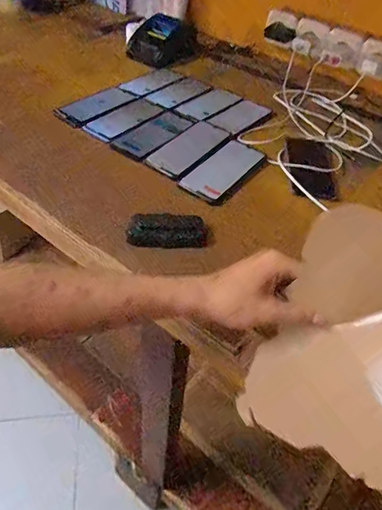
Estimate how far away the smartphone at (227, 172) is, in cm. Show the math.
Edge pixels: (195, 196), (251, 147)
Physical size across the line of sight ≈ 12.5 cm
Size in pixels = √((251 − 195)² + (196 − 147)²) = 74 px
Focal length ≈ 430 px
Depth = focal length × physical size ÷ size in pixels = 430 × 12.5 ÷ 74 = 72.6 cm
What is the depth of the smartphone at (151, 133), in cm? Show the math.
Edge pixels: (122, 154), (186, 119)
Physical size across the line of sight ≈ 13.6 cm
Size in pixels = √((186 − 122)² + (154 − 119)²) = 73 px
Depth = focal length × physical size ÷ size in pixels = 430 × 13.6 ÷ 73 = 80.1 cm
